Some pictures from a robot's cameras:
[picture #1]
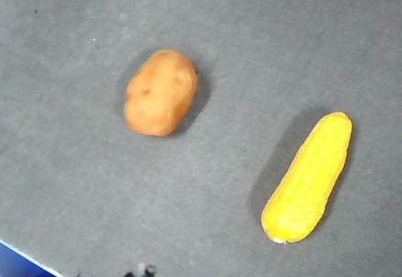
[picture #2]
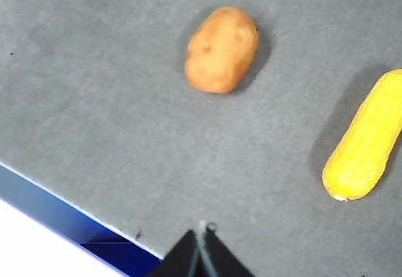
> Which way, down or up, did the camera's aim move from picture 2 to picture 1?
up
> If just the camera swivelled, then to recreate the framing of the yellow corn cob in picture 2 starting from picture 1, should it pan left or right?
left
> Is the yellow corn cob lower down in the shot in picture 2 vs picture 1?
no
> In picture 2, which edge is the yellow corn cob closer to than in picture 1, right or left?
right
